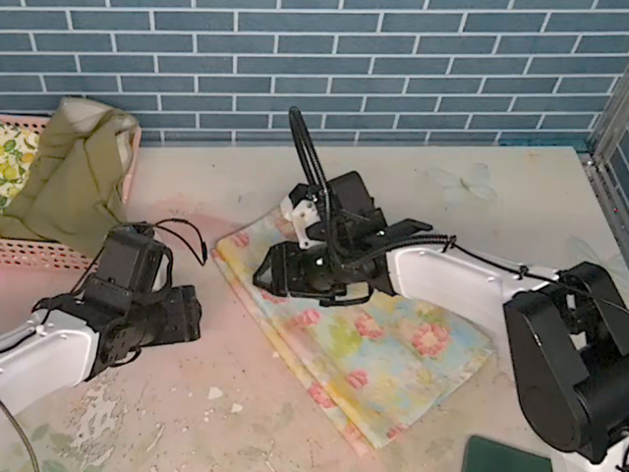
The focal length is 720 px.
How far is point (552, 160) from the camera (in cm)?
125.2
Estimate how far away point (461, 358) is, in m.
0.959
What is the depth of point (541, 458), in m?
0.889
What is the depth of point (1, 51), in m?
1.128
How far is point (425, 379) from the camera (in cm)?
95.6
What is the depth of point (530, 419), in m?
0.594
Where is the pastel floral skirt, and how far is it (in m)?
(382, 361), 0.966 m
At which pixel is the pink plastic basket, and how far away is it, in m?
(19, 189), 1.149 m
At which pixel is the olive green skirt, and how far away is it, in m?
(75, 189), 1.075 m
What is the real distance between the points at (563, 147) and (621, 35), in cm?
22.6
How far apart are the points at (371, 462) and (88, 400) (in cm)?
36.7
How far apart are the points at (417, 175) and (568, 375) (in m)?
0.689
